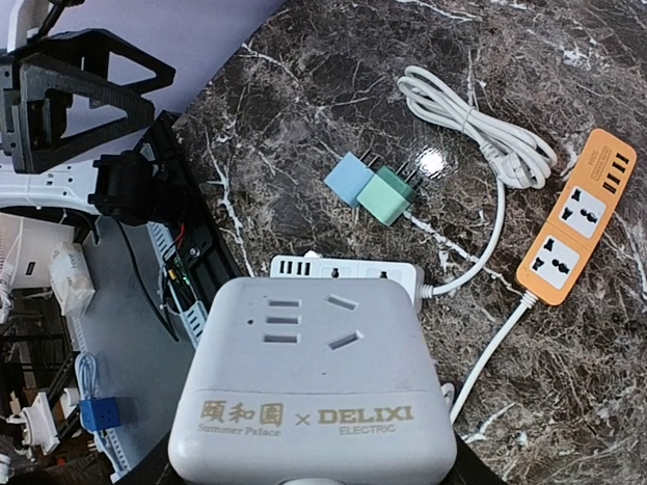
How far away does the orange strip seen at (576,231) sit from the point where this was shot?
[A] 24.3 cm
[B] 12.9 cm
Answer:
A
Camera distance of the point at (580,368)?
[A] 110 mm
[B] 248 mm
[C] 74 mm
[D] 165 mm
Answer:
B
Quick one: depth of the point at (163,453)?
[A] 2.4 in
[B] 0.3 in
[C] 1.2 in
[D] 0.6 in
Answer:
A
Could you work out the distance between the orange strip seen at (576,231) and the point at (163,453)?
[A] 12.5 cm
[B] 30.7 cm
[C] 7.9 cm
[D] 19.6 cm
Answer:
B
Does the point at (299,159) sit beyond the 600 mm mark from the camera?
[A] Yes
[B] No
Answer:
B
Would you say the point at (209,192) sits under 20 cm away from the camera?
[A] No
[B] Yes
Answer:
A
